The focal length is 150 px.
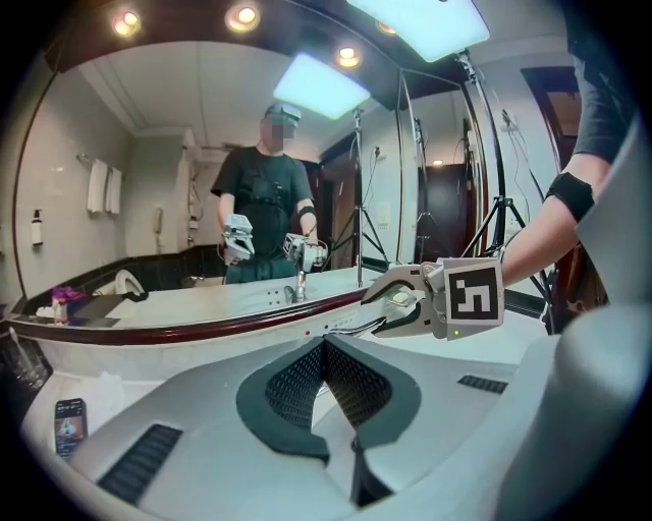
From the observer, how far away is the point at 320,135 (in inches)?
56.62

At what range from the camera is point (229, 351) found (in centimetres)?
25.1

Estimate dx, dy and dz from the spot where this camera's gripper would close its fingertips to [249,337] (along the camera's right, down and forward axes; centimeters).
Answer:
(-15.8, 10.5, 15.9)

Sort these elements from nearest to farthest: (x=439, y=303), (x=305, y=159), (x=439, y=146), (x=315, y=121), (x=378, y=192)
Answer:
(x=439, y=303) → (x=439, y=146) → (x=378, y=192) → (x=315, y=121) → (x=305, y=159)

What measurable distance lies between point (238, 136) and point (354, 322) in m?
2.173

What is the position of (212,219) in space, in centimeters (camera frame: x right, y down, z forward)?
(-148.5, -51.8, 175.0)

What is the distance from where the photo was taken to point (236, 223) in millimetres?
490

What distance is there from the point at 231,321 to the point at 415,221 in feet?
3.267

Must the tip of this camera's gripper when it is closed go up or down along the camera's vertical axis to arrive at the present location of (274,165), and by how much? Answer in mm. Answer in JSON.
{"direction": "up", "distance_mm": 573}

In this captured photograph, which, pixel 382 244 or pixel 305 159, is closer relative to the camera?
pixel 382 244

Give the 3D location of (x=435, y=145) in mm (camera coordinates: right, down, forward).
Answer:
(668, -681, 675)

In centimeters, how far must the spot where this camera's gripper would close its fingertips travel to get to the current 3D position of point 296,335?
26.2

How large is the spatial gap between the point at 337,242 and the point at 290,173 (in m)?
0.507

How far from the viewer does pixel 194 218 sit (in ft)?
5.226

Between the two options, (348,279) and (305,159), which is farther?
(305,159)

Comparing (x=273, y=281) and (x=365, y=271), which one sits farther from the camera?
(x=365, y=271)

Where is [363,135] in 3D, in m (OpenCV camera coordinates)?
(0.325, -1.022, 1.061)

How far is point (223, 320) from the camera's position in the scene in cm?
24.7

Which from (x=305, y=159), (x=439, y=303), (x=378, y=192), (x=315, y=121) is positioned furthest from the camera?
(x=305, y=159)

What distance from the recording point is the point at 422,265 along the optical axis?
0.192m

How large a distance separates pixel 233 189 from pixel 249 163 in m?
0.166

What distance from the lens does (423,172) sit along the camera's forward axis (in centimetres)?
75.0

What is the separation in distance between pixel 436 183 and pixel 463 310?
925mm

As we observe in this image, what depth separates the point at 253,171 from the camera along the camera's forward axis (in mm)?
709

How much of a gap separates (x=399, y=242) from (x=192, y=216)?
2.305 meters

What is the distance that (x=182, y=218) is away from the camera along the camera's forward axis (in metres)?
1.305

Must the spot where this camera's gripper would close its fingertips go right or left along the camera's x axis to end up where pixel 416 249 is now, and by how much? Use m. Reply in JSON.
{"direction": "right", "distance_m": 0.561}
